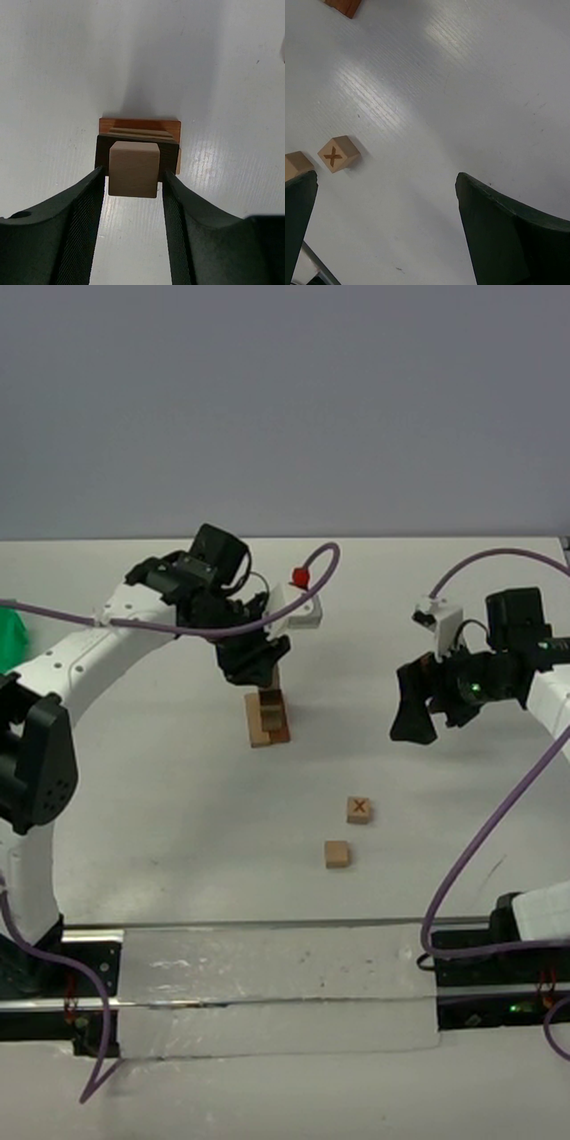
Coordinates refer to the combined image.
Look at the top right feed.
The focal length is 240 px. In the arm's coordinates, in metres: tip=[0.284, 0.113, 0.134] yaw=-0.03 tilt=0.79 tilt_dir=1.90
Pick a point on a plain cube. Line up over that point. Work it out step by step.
Plain cube: pixel (293, 166)
Spot straight below the gripper: (428, 147)
Gap right in the image ≈ -0.161 m
Gap up in the image ≈ -0.027 m
Image right, in the arm's axes = (cos(yaw), sin(yaw)) = (cos(-0.03), sin(-0.03)) = (1.000, -0.030)
Image up, in the arm's axes = (-sin(yaw), cos(yaw)) = (0.030, 1.000)
Move = gap right × image right + gap up × image up = -0.161 × (1.000, -0.030) + (-0.027) × (0.030, 1.000) = (-0.162, -0.022) m
Target = tip + move = (0.284, 0.113) + (-0.162, -0.022) = (0.122, 0.091) m
Length of the move = √((-0.162)² + (-0.022)²) = 0.163 m
Already lined up (within 0.02 m)? 0.163 ≥ 0.02, so no
